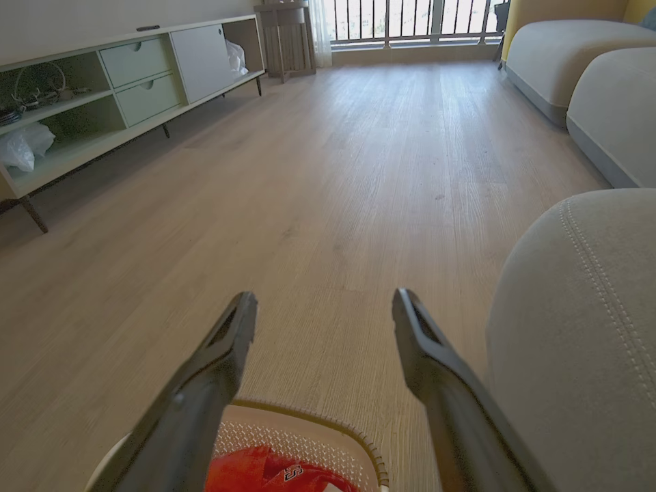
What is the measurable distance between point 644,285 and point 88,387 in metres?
0.834

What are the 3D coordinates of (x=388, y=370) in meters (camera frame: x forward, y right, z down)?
(0.613, 0.109, 0.225)

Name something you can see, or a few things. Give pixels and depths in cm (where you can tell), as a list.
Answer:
- red cloth (267, 471)
- seat (629, 328): 24.8 cm
- basket (301, 427)
- railing (411, 20): 298.8 cm
- low pale cabinet (89, 103)

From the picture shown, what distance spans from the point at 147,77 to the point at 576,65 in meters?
1.747

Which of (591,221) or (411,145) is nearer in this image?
(591,221)

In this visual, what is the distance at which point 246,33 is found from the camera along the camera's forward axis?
2218mm

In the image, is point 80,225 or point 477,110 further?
point 477,110

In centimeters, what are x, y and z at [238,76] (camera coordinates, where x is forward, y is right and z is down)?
(215.2, -57.1, -108.7)

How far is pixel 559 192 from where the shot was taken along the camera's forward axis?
3.425ft

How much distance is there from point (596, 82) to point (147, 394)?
153.4 centimetres

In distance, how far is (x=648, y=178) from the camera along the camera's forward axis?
2.694 feet

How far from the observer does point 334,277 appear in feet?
2.698

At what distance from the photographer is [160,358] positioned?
2.204 ft

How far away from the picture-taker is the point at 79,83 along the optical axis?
1285 millimetres

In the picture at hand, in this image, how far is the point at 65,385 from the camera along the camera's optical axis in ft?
2.095

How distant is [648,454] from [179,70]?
1.928 m

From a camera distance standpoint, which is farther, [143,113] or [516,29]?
[516,29]

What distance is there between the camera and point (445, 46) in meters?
2.925
